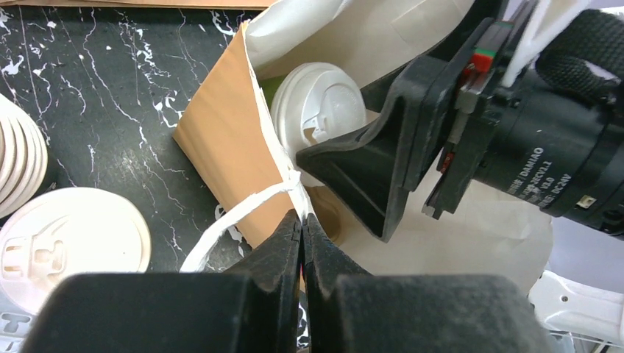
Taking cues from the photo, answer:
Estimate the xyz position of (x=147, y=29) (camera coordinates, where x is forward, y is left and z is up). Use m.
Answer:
(0.343, 0.173, 0.164)

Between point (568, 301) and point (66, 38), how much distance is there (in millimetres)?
613

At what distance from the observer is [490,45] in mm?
114

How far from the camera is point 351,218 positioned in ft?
1.191

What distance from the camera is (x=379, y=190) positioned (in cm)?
16.9

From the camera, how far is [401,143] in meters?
0.119

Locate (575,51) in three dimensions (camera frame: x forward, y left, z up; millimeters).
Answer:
(104, -89, 42)

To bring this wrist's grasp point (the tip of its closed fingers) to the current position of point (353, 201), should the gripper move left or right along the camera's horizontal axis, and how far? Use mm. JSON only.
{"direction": "right", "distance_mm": 30}

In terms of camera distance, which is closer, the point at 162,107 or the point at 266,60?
the point at 266,60

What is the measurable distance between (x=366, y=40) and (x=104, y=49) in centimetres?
26.7

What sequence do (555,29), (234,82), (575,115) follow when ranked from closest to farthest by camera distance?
(555,29)
(575,115)
(234,82)

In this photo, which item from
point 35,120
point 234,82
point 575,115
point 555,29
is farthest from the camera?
point 35,120

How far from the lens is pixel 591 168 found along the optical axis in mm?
117

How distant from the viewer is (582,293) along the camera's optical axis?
36.4cm

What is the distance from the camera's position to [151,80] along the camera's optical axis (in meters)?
0.343

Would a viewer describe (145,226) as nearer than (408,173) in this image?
No

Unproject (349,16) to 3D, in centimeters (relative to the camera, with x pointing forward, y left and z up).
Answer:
(23.1, -3.1, 11.9)

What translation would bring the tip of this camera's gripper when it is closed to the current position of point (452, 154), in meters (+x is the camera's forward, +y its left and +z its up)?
(-0.009, -0.068, 0.029)

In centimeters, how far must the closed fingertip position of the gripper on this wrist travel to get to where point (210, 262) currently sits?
24.9

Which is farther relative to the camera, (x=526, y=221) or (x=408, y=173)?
(x=526, y=221)

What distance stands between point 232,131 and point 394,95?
13.2 centimetres

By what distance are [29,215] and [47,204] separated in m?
0.011

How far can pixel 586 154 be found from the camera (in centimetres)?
11.8

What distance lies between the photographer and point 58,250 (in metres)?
0.204

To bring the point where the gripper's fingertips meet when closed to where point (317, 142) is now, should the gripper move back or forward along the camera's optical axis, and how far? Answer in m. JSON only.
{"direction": "forward", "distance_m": 0.059}

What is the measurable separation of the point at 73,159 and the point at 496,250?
370 millimetres

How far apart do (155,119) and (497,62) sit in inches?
12.89
